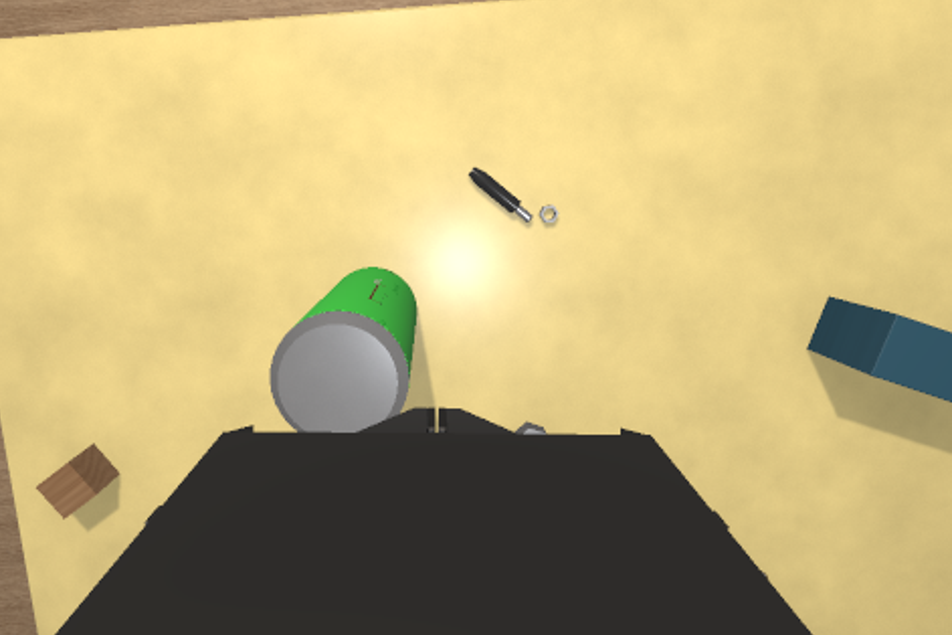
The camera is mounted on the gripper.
Q: If I want the fingers aimed exactly at the can, how do I shift them without going forward? Say it as you would aloud.
A: left by three centimetres, up by one centimetre
Q: Give the along-axis distance from the fingertip plane to the block at (77, 480). Say it as you would aloud.
A: fifteen centimetres
Q: Give the lateral move that would center the gripper on the block at (886, 346). Say it as you would aloud.
A: right by twenty-three centimetres
Q: Tool tip moves 9 centimetres along its heading. Still short of the can afterwards? Return a boolean.
A: false
Q: how far left or right do the fingers have to go to be in line with the plug
Say it as you would aloud.
A: right by four centimetres
Q: Is the block at (77, 480) on the left or right of the gripper as seen in the photo?
A: left
Q: Which vertical adjustment, up or down in the camera picture, aims the jaws straight at the block at (77, 480)?
A: down
